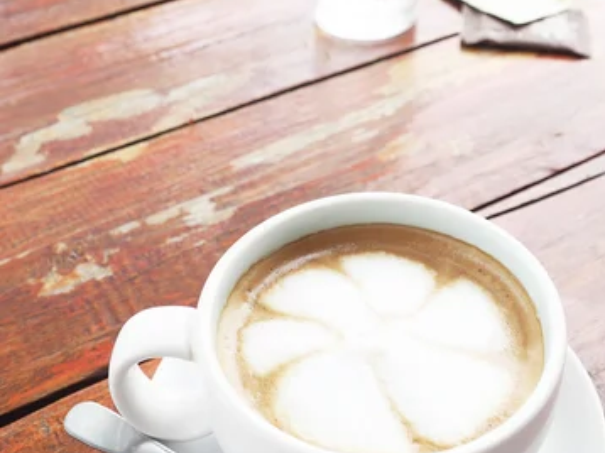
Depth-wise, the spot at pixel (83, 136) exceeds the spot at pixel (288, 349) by 7.4 in.
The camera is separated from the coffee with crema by 17.7 in.
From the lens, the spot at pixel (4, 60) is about 27.3 in away.
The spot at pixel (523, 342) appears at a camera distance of 17.7 in.
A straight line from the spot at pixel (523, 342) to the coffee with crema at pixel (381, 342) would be 1.7 in long.
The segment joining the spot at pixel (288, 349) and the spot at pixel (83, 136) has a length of 8.7 in.
